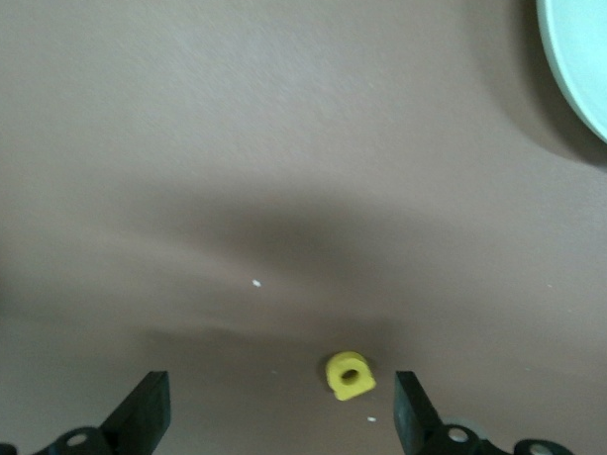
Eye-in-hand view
How far away from the viewer does the surface at [104, 69] sit? Answer: 18.3 centimeters.
How far away from the viewer does the surface at [437, 292] sit? Answer: 21.9 centimeters.
Could you estimate how far the surface at [330, 29] is from the camera? Answer: 18.6 centimeters.
What depth would a depth sensor at the camera report for the surface at [434, 382]? Answer: 23.1 centimeters.
What's the camera depth reading for the surface at [578, 333]? Answer: 23.0 centimeters.
